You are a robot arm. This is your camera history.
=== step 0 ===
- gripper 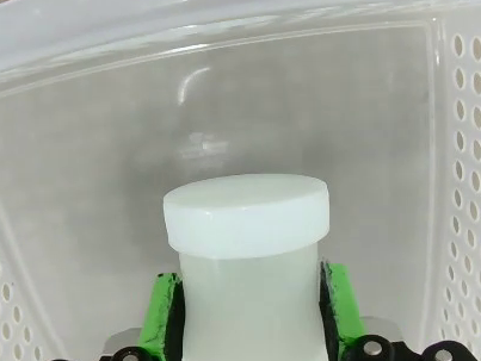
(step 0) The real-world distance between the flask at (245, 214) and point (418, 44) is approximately 94 mm.
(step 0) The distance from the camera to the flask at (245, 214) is 119 mm.
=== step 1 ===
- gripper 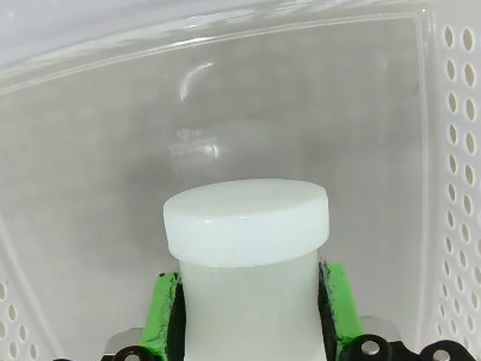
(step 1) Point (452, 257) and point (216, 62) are 121 mm apart.
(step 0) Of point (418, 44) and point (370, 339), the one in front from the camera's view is point (370, 339).
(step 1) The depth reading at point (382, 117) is 157 mm.
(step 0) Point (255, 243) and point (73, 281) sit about 101 mm from each other.
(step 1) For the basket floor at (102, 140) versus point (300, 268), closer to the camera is point (300, 268).
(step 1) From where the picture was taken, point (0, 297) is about 164 mm away.
